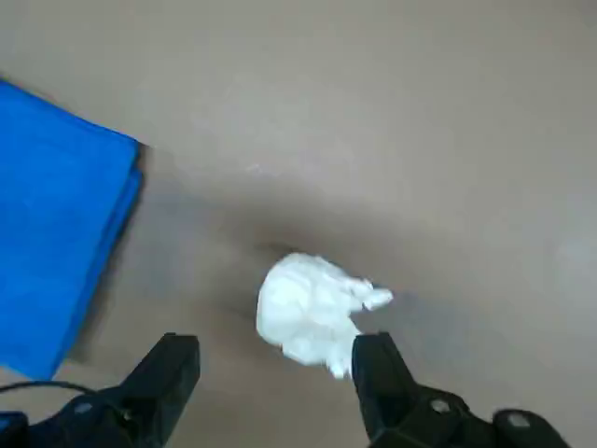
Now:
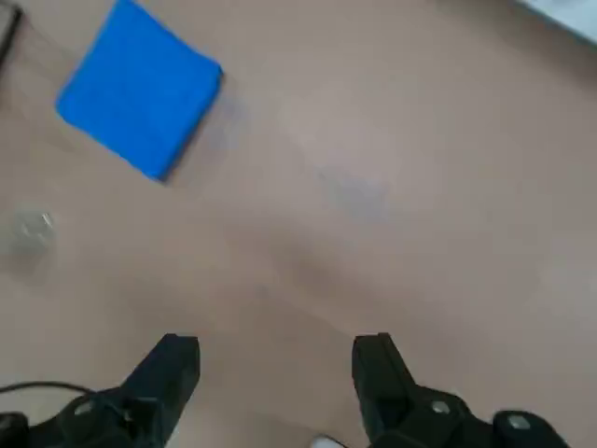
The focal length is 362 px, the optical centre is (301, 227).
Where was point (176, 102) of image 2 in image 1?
[58, 225]
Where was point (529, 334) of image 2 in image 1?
out of view
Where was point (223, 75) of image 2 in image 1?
[144, 152]
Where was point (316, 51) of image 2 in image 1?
[312, 85]
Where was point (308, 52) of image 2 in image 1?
[297, 89]
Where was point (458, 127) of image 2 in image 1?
[576, 184]
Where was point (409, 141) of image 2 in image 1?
[497, 221]
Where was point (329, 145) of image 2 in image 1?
[362, 249]
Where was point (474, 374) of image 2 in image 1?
out of view
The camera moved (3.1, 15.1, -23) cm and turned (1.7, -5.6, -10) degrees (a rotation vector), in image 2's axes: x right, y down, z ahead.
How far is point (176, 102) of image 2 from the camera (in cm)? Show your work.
Same point in image 1: (58, 225)
Lens distortion: small
With the camera's turn undone = (58, 225) rotated by (-1.7, 5.6, 10) degrees = (109, 199)
Parallax in y = 199 - 102 = 97 px
Pixels from centre = 199 - 227 = -28 px
Depth = (focal length × move down - pixels from centre × move ahead) / parallax = (362 × 15.1 - (-28) × (-23)) / 97 = (5466.2 - 644) / 97 = 4822.2 / 97 = 49.7 cm
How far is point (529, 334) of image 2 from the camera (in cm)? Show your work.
Same point in image 1: out of view, so can't triangulate
Depth ≈ 50.3 cm
